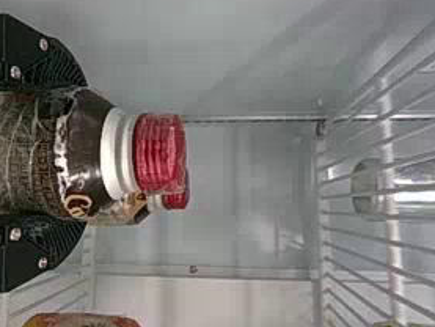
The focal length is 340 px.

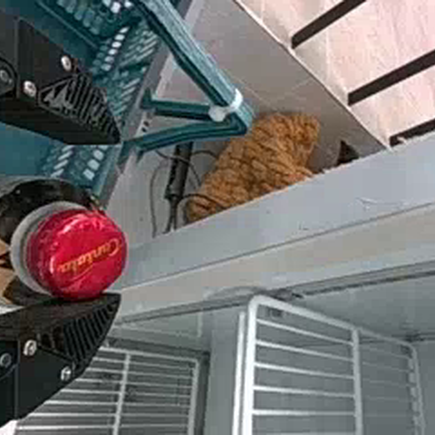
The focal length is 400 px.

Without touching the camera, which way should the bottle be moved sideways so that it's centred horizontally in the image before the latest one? right
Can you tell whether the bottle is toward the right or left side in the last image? left
